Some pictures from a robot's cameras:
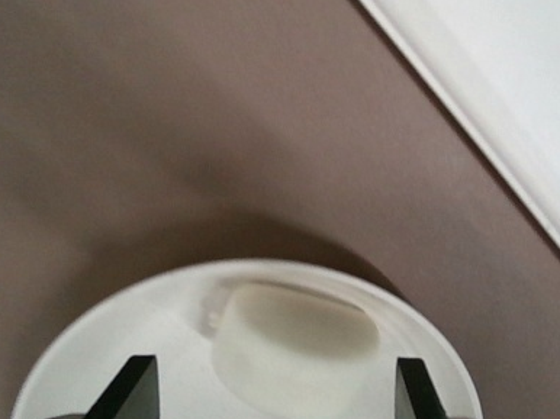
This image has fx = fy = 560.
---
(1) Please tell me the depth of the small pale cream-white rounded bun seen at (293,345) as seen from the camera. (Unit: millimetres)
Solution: The camera is 212 millimetres from the small pale cream-white rounded bun seen at (293,345).
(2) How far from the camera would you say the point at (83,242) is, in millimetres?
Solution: Approximately 228 millimetres.
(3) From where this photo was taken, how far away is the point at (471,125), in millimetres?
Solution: Its depth is about 207 millimetres.
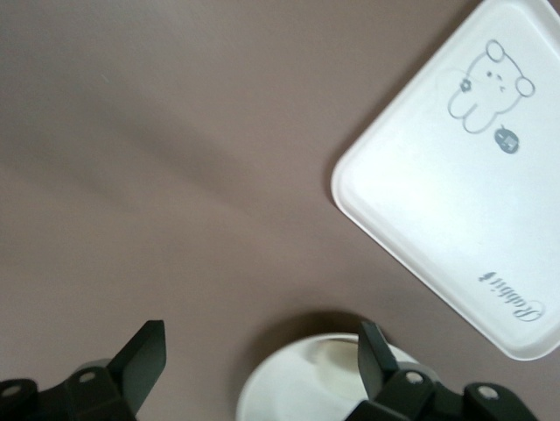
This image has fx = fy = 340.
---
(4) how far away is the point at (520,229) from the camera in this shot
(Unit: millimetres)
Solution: Roughly 315 millimetres.
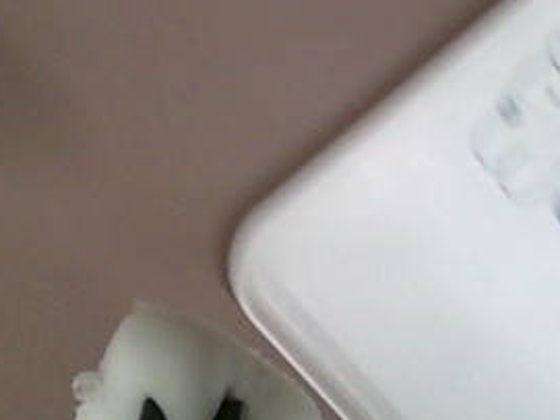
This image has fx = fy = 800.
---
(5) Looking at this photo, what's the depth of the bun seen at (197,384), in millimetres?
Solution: Around 154 millimetres.
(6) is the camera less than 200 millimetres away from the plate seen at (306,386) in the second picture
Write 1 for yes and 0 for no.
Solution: 0
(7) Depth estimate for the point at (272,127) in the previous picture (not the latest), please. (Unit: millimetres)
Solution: Roughly 280 millimetres from the viewpoint.
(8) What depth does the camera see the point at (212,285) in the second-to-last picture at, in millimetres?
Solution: About 317 millimetres.
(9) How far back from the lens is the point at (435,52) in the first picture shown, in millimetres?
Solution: About 203 millimetres from the camera.
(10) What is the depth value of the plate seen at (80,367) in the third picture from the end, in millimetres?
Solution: Close to 227 millimetres.
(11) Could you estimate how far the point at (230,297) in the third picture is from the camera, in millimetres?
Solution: Roughly 356 millimetres.
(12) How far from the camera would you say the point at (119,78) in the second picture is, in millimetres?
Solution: It's about 263 millimetres away.
